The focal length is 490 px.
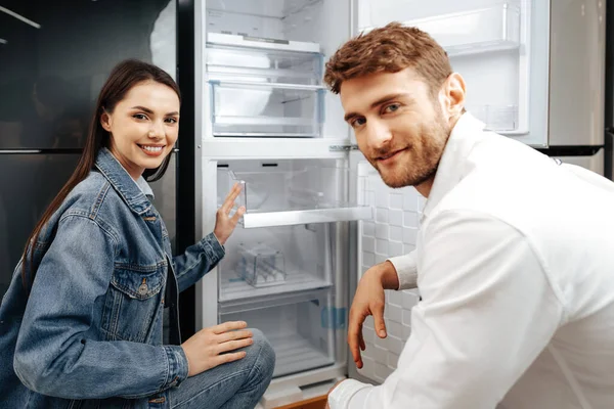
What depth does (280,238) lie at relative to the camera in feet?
6.77

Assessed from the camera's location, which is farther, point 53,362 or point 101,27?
point 101,27

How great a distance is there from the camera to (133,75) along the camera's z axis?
4.00ft

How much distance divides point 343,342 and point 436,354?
138 cm

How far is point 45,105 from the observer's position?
4.43 feet

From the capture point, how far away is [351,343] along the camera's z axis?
1.03 meters

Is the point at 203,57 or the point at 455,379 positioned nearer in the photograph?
the point at 455,379

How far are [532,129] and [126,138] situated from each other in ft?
3.74

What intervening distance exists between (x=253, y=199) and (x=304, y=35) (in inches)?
28.5

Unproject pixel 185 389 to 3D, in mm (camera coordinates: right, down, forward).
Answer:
(-288, 439, 1154)

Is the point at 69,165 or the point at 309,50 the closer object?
the point at 69,165

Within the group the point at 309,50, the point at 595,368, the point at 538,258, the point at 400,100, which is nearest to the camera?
the point at 538,258

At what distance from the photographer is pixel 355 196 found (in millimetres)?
1838

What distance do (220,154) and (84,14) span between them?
0.57m

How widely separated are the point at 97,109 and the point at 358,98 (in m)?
0.70

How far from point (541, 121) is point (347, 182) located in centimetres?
73

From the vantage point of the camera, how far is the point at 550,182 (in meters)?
0.70

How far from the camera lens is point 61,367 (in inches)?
36.9

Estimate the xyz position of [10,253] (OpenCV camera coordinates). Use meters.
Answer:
(-0.83, 0.14, 1.36)

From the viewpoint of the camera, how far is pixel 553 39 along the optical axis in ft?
4.61

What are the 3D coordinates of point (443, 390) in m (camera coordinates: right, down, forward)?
(0.18, 0.24, 0.64)

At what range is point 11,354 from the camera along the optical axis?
3.52 feet

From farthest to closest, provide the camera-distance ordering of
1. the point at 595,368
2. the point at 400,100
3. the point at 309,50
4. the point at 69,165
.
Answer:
the point at 309,50
the point at 69,165
the point at 400,100
the point at 595,368
